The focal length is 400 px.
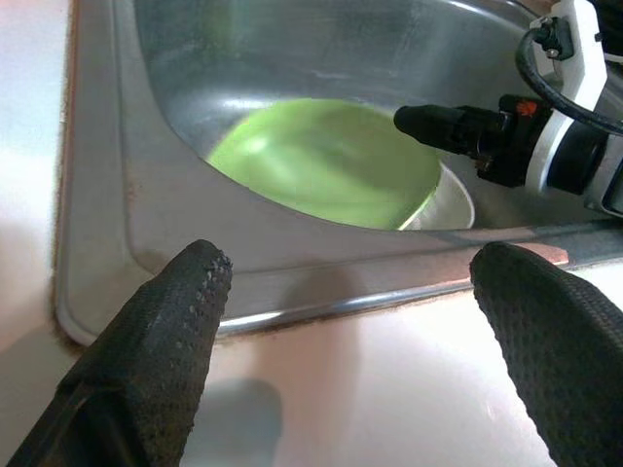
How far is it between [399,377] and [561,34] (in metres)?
0.21

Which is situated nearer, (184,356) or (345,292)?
(184,356)

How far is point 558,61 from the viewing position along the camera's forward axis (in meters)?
0.23

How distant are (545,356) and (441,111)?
248mm

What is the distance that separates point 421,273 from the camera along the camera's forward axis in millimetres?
176

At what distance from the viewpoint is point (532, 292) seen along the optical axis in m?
0.08

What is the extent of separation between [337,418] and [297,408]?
0.01 m

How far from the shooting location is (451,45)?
0.50 m

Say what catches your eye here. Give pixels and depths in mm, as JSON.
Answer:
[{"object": "green plate", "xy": [330, 161], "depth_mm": 379}]

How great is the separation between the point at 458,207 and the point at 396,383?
0.22 metres

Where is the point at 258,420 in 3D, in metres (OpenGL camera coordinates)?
(-0.017, -0.057, -0.122)

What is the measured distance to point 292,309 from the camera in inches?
5.74

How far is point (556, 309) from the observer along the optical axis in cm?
7.3

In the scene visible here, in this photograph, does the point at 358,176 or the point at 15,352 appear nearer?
the point at 15,352

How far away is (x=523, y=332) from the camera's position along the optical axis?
0.08m

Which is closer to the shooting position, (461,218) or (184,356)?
(184,356)

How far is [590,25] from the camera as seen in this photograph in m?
0.22

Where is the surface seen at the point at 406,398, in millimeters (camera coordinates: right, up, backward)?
(34, -59, -143)
